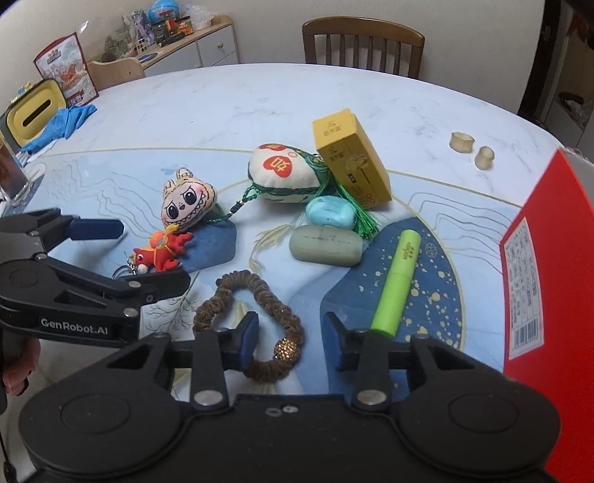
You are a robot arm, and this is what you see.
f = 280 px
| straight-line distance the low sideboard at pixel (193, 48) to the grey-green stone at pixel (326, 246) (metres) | 0.94 |
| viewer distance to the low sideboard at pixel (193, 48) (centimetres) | 71 |
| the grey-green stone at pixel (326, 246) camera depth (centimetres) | 19 |
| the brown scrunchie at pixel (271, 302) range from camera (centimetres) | 17 |
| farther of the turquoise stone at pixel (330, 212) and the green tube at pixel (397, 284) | turquoise stone |
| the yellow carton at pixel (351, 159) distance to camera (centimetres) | 18 |
